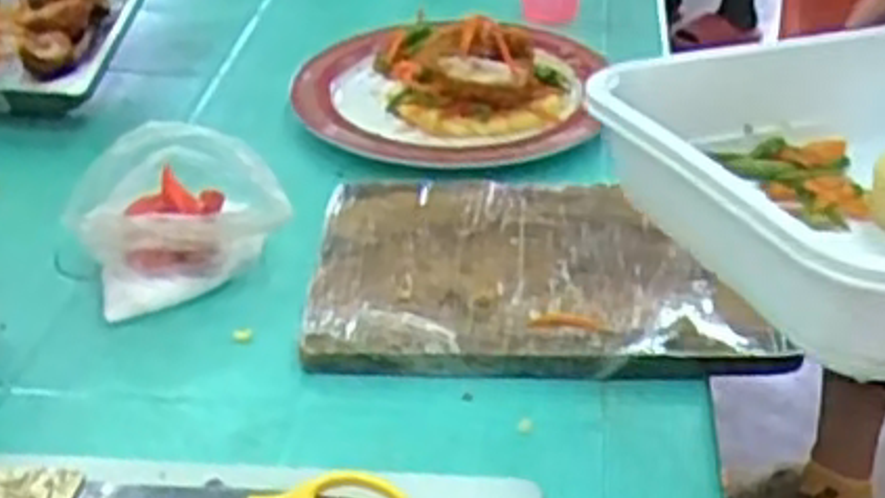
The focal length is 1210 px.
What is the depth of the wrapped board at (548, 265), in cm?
72.6
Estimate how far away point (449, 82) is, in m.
0.882
